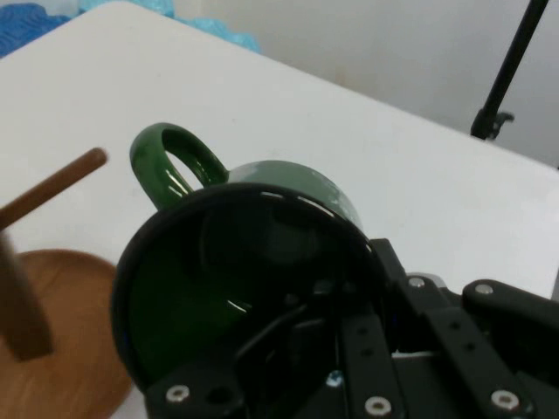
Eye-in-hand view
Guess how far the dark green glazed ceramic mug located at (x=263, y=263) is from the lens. The camera is 22.4 centimeters from the dark green glazed ceramic mug located at (x=263, y=263).
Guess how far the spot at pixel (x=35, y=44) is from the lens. The camera is 62.6 centimeters from the spot at pixel (x=35, y=44).
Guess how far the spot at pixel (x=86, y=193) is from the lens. The camera is 46.5 centimeters from the spot at pixel (x=86, y=193).
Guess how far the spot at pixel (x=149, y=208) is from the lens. The camera is 45.9 centimeters from the spot at pixel (x=149, y=208).
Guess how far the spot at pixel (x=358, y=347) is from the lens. The camera is 11.5 centimeters from the spot at pixel (x=358, y=347).
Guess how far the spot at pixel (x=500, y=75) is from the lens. The camera is 66.2 centimeters from the spot at pixel (x=500, y=75).
